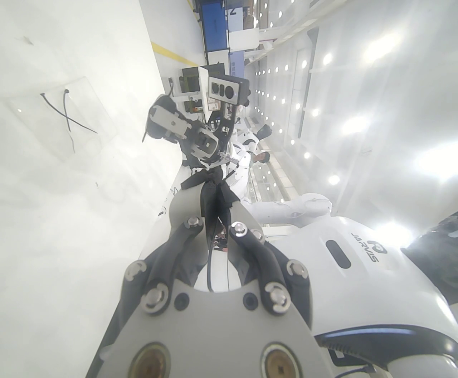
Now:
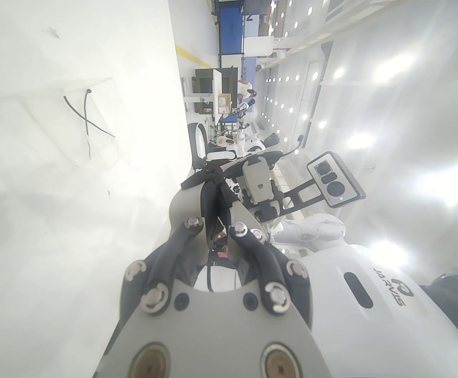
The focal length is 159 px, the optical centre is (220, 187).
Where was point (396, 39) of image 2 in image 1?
[381, 18]
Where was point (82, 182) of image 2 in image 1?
[69, 173]
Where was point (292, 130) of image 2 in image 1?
[286, 121]
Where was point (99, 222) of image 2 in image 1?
[89, 209]
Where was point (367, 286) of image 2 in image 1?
[345, 250]
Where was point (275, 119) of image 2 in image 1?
[268, 111]
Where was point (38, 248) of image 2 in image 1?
[33, 228]
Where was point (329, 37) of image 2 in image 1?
[314, 23]
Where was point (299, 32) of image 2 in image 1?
[284, 21]
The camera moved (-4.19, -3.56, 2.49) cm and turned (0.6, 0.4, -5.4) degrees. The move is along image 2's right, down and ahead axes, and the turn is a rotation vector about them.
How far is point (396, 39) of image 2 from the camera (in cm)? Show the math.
Match in image 1: (381, 18)
Lens distortion: small
With the camera's turn undone = (381, 18) rotated by (-0.6, -0.4, 5.4) degrees = (392, 38)
Shift in x = 392 − 396 = -4 px, too small to triangulate
Estimated depth ≈ 307.9 cm
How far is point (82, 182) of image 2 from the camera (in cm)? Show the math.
Match in image 1: (69, 173)
Lens distortion: small
With the camera's turn undone = (69, 173) rotated by (-0.6, -0.4, 5.4) degrees = (69, 160)
Shift in y = 160 − 182 = -22 px
Pixels from centre = 160 − 187 = -27 px
Depth = (focal length × move down − pixels from centre × move ahead) ÷ shift = (159 × (-3.56) − (-27) × 2.49) ÷ (-22) = (-566.04 − (-67.23)) ÷ (-22) = -498.81 ÷ (-22) = 22.7 cm
